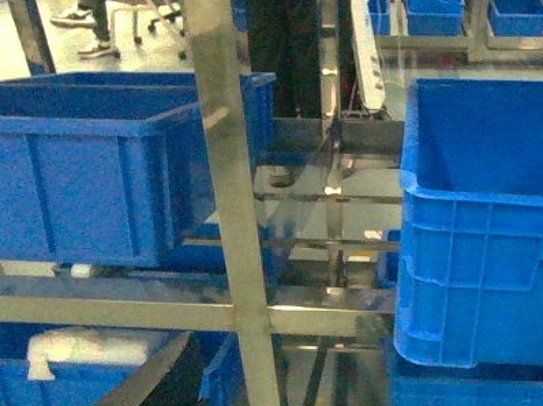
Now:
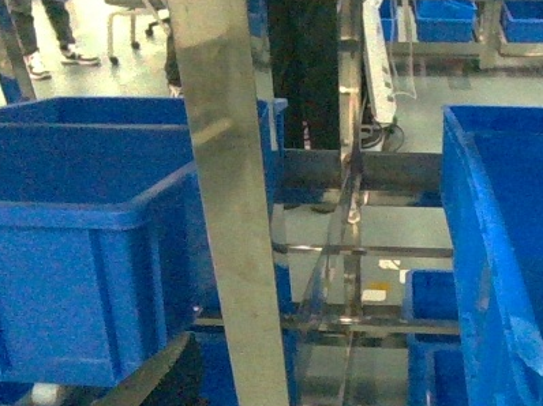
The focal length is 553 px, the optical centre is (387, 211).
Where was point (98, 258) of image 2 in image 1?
[123, 160]
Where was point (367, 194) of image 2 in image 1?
[349, 159]
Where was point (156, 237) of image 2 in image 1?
[165, 149]
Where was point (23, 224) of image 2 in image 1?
[69, 133]
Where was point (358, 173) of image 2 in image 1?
[337, 138]
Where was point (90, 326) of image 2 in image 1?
[116, 215]
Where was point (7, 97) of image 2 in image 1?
[32, 71]
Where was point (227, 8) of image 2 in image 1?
out of view
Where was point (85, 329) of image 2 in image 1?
[112, 217]
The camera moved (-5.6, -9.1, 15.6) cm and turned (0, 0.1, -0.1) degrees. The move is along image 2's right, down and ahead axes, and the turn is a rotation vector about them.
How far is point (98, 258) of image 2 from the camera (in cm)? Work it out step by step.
In image 1: (123, 160)
Lens distortion: small
Without the rotation = (123, 160) rotated by (0, -0.1, 0.1) degrees = (122, 159)
Shift in y = 159 - 258 = -99 px
Pixels from centre = 159 - 211 = -52 px
Depth = (focal length * move down - pixels from centre * move ahead) / shift = (553 * (-9.1) - (-52) * 15.6) / (-99) = (-5032.3 - (-811.2)) / (-99) = -4221.1 / (-99) = 42.6 cm
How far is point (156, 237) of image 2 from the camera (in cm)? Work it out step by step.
In image 1: (165, 149)
Lens distortion: small
Without the rotation = (165, 149) rotated by (0, -0.1, 0.1) degrees = (164, 149)
Shift in y = 149 - 237 = -88 px
Pixels from centre = 149 - 211 = -62 px
Depth = (focal length * move down - pixels from centre * move ahead) / shift = (553 * (-9.1) - (-62) * 15.6) / (-88) = (-5032.3 - (-967.2)) / (-88) = -4065.1 / (-88) = 46.2 cm
